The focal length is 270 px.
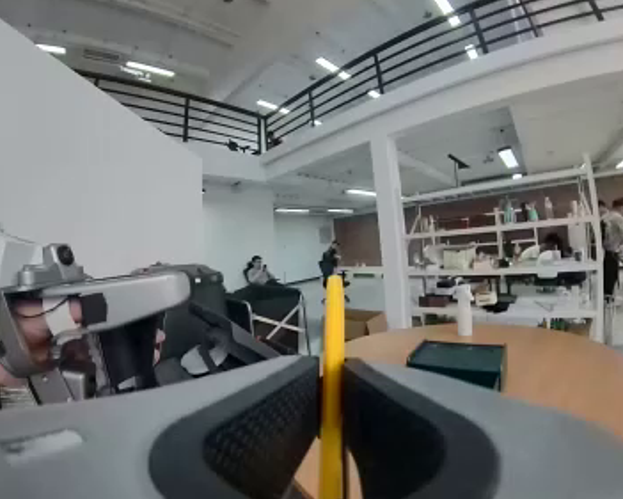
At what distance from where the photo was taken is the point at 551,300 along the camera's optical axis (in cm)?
215.9

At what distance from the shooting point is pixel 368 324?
2.768 meters

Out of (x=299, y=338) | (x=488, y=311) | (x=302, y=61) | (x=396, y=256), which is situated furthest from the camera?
(x=302, y=61)

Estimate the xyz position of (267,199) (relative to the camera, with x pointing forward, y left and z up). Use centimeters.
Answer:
(601.4, 102.0, 112.1)

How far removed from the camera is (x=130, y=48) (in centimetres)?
444.5

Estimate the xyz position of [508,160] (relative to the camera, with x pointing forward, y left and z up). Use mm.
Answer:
(3341, -3005, 1312)

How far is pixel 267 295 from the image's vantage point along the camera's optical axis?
2347mm

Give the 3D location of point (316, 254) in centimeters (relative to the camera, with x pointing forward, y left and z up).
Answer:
(715.5, -13.9, -14.7)

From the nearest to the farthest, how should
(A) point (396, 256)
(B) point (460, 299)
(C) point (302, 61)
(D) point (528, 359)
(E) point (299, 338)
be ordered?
(D) point (528, 359)
(B) point (460, 299)
(E) point (299, 338)
(A) point (396, 256)
(C) point (302, 61)

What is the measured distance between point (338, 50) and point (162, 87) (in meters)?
4.054

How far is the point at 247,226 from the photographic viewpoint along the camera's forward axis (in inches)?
223.20

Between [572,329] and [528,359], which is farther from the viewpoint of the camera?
[572,329]

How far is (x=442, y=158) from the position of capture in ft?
14.366

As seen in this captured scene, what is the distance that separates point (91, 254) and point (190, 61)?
20.143 feet

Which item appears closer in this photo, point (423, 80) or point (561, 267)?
point (561, 267)

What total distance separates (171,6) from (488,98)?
5.810m

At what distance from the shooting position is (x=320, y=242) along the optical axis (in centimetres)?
726.8

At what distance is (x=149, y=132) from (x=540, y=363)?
2.779m

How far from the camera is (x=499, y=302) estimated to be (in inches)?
93.15

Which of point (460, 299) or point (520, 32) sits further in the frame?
point (520, 32)

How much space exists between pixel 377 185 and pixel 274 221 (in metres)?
3.835

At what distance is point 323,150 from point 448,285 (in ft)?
7.780

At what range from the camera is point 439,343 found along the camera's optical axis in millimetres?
746
